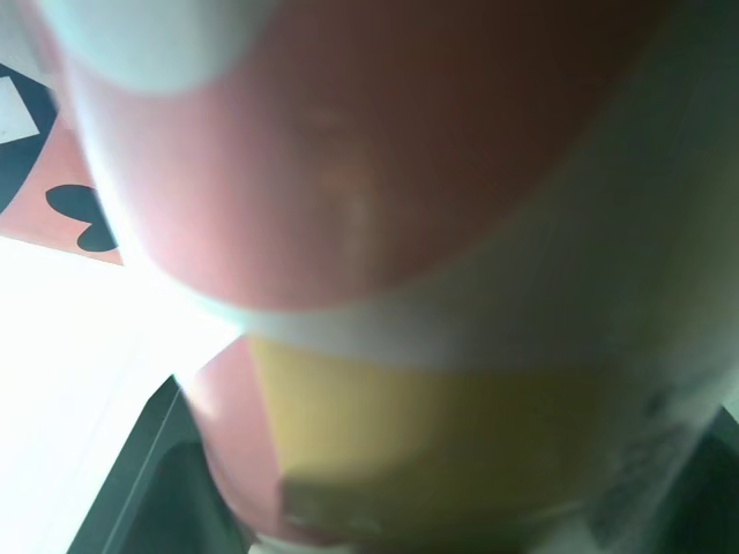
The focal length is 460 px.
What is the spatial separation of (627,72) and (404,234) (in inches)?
1.45

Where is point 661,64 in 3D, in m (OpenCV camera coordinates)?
(0.039, -0.029, 0.061)

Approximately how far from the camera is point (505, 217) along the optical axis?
0.063 meters

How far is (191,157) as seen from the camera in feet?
0.239

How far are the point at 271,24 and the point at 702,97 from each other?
6.1 centimetres

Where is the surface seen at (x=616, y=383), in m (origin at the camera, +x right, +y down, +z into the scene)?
(0.035, 0.015, 0.064)

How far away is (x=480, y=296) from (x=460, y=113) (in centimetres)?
2.5

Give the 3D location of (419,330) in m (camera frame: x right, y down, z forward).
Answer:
(0.007, 0.007, 0.061)

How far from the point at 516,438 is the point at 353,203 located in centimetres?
3.8

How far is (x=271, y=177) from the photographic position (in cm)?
6.8

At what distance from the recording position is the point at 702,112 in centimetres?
6.3

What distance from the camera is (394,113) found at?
62 millimetres

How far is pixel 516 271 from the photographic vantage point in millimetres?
64

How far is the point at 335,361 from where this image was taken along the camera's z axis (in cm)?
6.0

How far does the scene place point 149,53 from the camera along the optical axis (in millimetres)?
72

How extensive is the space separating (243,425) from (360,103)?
47 millimetres

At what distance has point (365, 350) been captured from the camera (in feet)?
0.197

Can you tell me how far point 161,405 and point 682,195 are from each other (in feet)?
0.271
